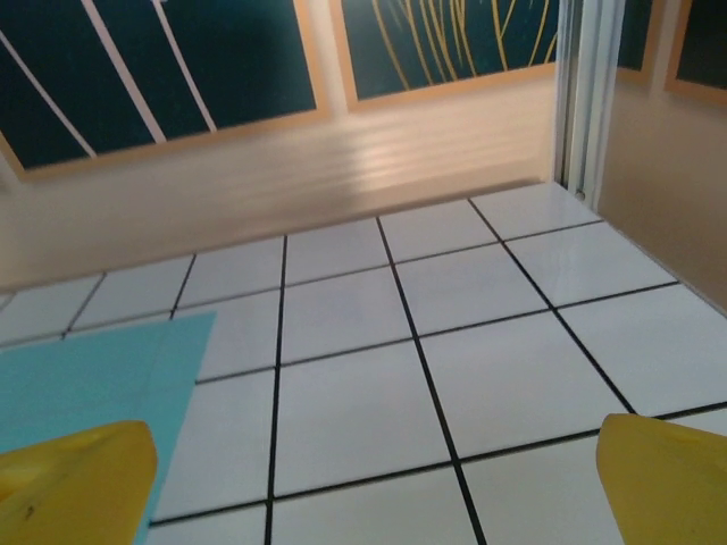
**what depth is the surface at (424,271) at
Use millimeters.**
384 mm

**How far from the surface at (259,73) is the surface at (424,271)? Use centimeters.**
25.2 cm

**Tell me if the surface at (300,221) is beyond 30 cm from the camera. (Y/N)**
Y

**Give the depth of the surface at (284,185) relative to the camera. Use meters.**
0.491 m

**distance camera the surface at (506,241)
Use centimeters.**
40.3 cm

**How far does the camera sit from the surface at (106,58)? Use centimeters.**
41.3 cm

